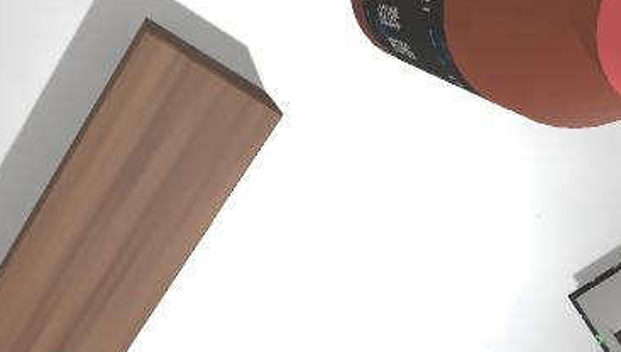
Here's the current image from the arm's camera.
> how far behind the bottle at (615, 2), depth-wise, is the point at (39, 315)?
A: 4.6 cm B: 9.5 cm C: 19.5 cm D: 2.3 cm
B
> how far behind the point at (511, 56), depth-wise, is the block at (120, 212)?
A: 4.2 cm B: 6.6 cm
B
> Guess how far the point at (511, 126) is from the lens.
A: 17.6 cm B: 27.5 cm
B
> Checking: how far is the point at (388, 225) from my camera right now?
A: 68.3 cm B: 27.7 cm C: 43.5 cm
B
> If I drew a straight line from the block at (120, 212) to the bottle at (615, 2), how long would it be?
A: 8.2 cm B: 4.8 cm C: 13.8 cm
C
